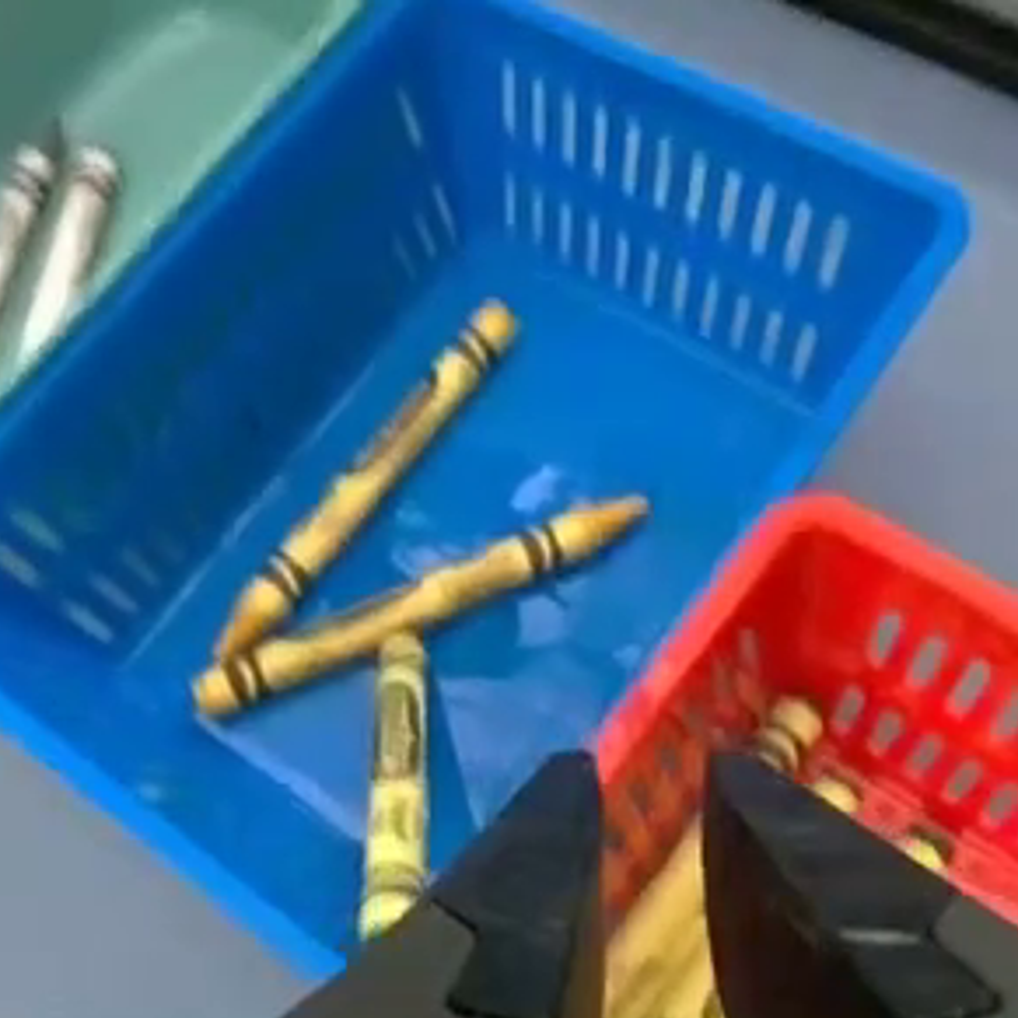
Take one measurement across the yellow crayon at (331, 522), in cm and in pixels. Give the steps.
Physical size ≈ 9.1 cm
Opposite edges: (220, 657), (506, 312)
Size in the image = √((506 − 220)² + (657 − 312)²) = 448 px
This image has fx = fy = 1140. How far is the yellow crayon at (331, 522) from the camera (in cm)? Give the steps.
Depth = focal length × physical size ÷ size in the image = 1140 × 9.1 ÷ 448 = 23.2 cm
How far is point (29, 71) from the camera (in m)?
0.264
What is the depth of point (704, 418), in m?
0.230
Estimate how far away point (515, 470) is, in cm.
23.0
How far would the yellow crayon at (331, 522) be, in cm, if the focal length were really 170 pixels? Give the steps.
Depth = focal length × physical size ÷ size in the image = 170 × 9.1 ÷ 448 = 3.5 cm
